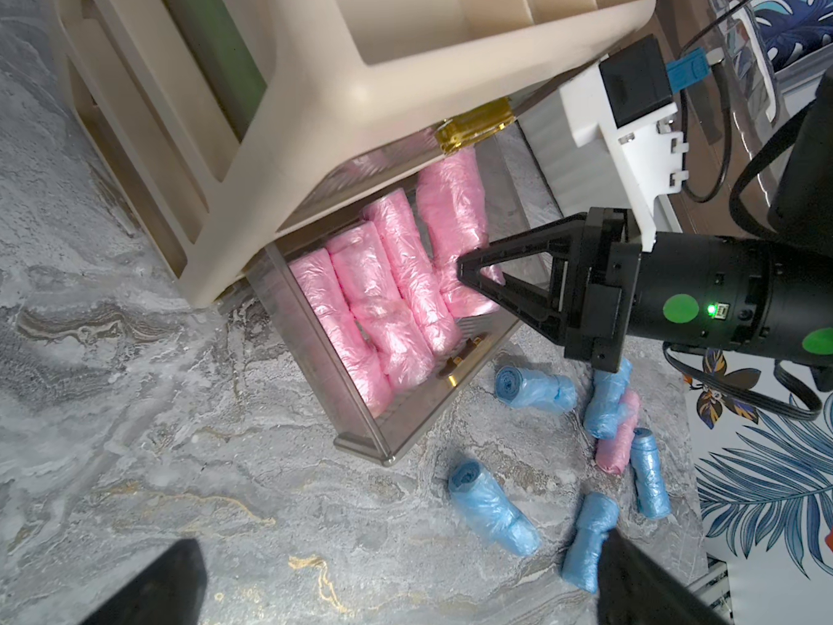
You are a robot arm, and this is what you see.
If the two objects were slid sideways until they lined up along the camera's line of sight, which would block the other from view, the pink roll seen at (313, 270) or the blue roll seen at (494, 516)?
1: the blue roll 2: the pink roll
2
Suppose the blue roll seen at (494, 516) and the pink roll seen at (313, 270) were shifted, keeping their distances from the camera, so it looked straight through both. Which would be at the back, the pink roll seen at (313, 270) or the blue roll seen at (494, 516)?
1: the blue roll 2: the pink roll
1
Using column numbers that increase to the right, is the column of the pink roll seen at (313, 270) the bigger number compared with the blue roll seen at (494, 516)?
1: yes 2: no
2
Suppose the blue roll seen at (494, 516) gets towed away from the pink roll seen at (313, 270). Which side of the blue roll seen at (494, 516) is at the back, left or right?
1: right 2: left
2
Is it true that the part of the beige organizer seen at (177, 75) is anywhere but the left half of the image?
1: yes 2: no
2
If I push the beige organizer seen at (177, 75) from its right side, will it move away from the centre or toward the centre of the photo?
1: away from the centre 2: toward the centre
1
